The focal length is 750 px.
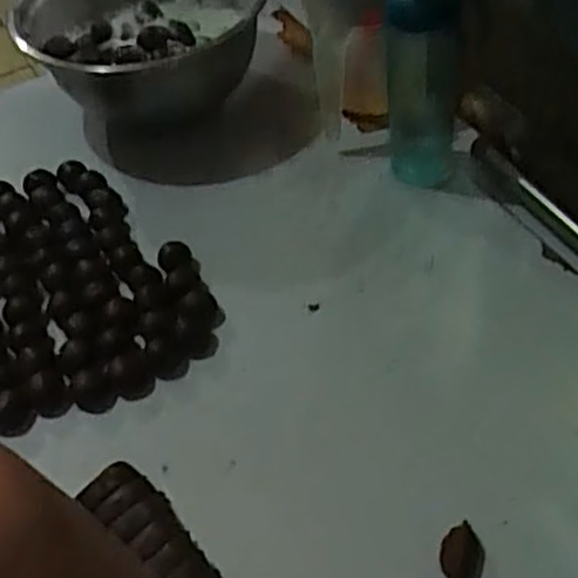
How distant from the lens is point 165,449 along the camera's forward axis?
2.186ft

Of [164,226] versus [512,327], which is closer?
[512,327]

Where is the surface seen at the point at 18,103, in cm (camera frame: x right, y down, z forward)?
(-35.2, -24.2, 101.8)

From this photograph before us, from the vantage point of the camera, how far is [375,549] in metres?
0.589

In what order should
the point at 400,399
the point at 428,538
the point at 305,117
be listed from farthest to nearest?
the point at 305,117 → the point at 400,399 → the point at 428,538

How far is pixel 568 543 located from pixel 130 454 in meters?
0.372

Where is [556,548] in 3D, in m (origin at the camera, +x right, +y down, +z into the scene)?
(0.208, 0.202, 0.570)

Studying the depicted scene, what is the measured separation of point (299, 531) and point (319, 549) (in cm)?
2.3

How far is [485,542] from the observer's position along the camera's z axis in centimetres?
58.3

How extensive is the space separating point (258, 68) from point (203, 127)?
0.363 feet

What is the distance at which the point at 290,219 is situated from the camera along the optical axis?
84.8cm

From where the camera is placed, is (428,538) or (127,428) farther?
(127,428)

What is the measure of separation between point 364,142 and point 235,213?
0.192 meters

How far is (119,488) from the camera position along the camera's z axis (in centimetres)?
61.6

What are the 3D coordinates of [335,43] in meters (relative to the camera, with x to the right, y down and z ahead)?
(0.054, -0.279, 0.857)

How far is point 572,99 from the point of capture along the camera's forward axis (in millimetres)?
768

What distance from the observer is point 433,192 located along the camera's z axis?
0.869 m

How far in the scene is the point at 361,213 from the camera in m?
0.857

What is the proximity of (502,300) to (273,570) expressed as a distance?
13.65 inches

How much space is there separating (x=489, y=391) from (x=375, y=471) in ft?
0.431

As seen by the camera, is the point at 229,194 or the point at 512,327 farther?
the point at 229,194

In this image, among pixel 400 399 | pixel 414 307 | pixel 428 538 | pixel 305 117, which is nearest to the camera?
pixel 428 538

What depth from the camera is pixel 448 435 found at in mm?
651
